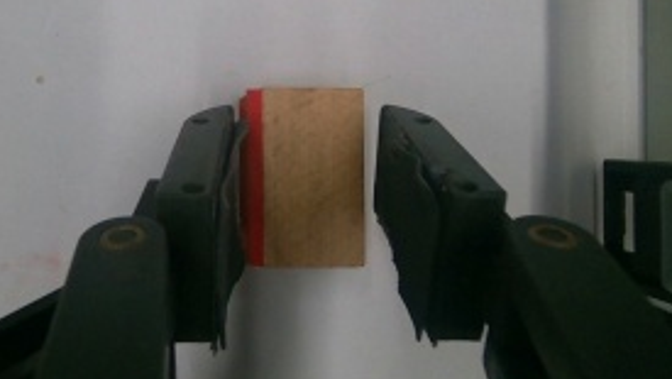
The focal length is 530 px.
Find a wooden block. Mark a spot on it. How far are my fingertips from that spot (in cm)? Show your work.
Where the fingertips would meet: at (305, 145), depth ~ 11.2 cm
Wooden block: at (304, 143), depth ~ 8.8 cm
Ahead = object depth - fingertip depth = 8.8 - 11.2 = -2.4 cm
Right of the fingertips ~ -0.2 cm
Down from the fingertips ~ -0.2 cm
Distance = sqrt(ahead**2 + right**2 + down**2) = sqrt((-2.4)**2 + (-0.2)**2 + (-0.2)**2) = 2.4 cm
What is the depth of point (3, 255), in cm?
11.7
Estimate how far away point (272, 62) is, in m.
0.119
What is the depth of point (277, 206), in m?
0.088
